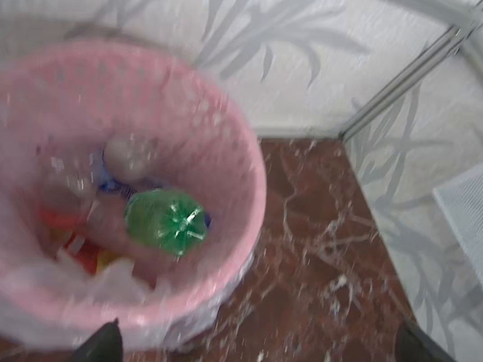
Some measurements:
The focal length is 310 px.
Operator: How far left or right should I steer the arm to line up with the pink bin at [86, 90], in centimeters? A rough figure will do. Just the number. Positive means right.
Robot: -19
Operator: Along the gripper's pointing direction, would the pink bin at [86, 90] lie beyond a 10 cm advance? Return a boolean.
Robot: true
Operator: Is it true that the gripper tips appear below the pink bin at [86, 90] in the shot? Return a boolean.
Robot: true
